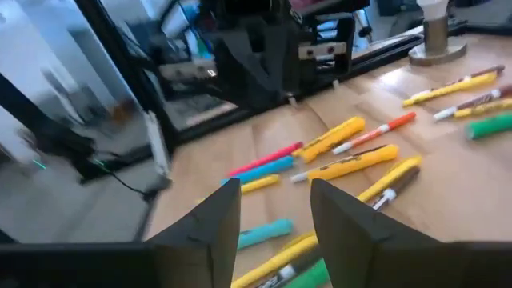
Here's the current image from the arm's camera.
Query: If the image is split into two equal columns numbered 0 and 1 from the right, which holds the red marker located at [408, 117], column 1 or column 0?
Result: Column 0
Query: To keep a tool well away from the red marker located at [408, 117], on which side of the green marker located at [317, 272] should it wait, right or left in the image?
Result: Left
Query: Cutting a taut straight cable from the camera to each object, which object, the red marker located at [408, 117] or the green marker located at [317, 272], gets the longer cable?
Result: The red marker
Query: Scanning the photo from top to bottom, do you reach the green marker located at [317, 272] after the red marker located at [408, 117]?
Result: Yes
Query: Suppose a grasp at the current spot misses the green marker located at [317, 272]. Seen from the camera, which side of the empty grasp is the green marker located at [317, 272] on, right or left?
Result: Right
